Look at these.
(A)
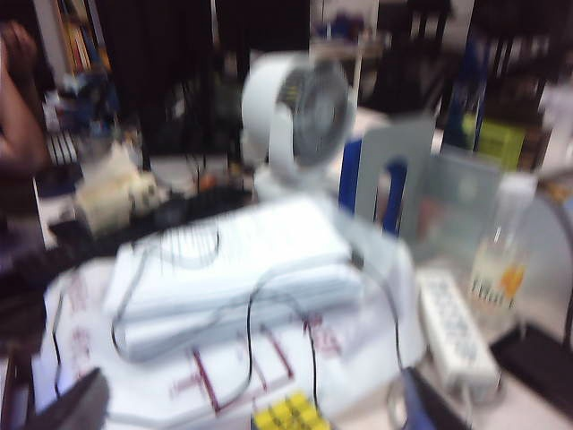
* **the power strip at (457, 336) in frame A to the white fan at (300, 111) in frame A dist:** 0.484 metres
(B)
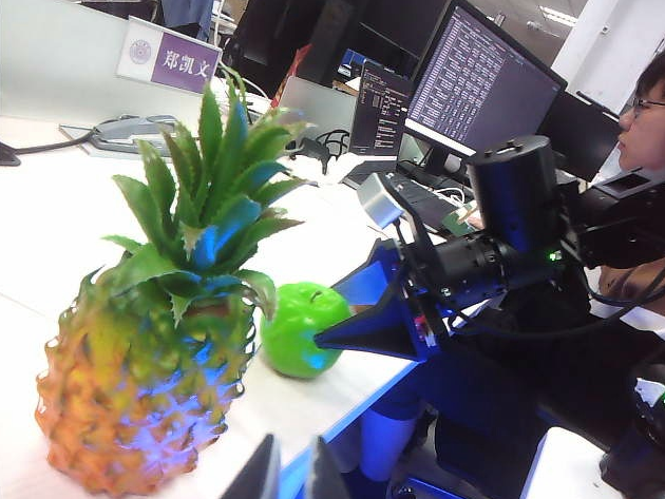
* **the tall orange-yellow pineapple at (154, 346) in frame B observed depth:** 0.213 metres
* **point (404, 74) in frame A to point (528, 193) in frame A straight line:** 2.588 metres
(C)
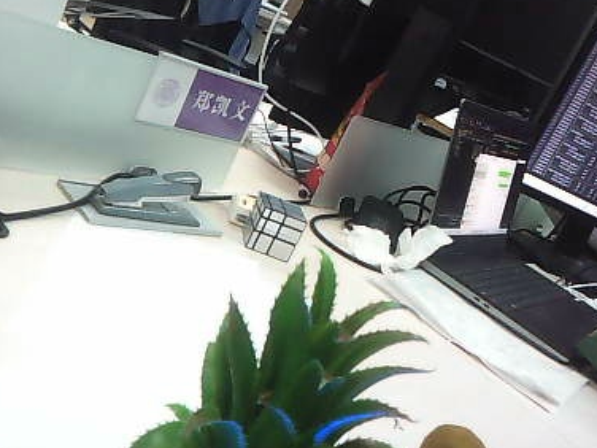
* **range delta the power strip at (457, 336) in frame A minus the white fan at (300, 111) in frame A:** -0.283 metres
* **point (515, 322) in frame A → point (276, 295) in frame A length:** 0.342 metres
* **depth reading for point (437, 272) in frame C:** 1.058 metres
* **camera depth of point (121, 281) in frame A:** 0.537 metres
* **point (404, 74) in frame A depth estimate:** 2.854 metres
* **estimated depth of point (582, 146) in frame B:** 2.038 metres
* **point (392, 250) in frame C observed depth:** 1.076 metres
